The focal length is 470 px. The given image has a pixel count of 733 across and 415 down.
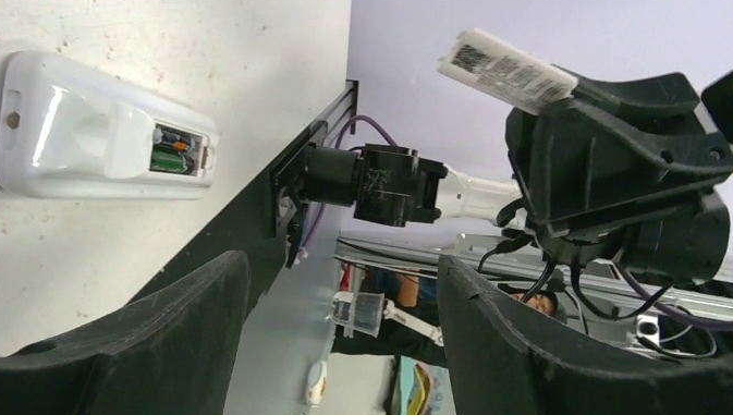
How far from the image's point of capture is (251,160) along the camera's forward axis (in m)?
0.382

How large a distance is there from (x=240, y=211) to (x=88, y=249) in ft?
0.564

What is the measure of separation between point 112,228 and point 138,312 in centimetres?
14.6

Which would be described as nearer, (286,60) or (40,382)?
(40,382)

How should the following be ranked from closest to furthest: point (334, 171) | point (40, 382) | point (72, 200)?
point (40, 382), point (72, 200), point (334, 171)

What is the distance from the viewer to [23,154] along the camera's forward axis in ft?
0.483

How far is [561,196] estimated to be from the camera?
0.237 metres

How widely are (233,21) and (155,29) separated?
9.1 centimetres

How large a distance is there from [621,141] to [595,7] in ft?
1.889

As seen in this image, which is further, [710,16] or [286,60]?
[710,16]

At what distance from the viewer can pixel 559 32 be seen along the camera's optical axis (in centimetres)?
70.9

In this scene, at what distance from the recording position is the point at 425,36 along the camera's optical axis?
0.740 metres

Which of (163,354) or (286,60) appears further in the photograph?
(286,60)

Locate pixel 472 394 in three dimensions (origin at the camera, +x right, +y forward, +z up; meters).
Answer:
(0.023, 0.102, -0.040)

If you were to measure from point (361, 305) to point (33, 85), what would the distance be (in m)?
0.862

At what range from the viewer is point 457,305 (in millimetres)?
117

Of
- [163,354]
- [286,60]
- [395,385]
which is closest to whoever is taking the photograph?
[163,354]

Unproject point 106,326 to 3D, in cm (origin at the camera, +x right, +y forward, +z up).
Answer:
(-4.8, 8.5, -2.2)

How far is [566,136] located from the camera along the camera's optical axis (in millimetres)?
213

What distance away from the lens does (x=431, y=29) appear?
73.5 cm

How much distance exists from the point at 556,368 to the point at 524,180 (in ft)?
0.729

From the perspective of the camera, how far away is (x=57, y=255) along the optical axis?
0.186 m

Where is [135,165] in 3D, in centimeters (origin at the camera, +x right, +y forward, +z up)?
(-9.6, 19.3, 1.8)
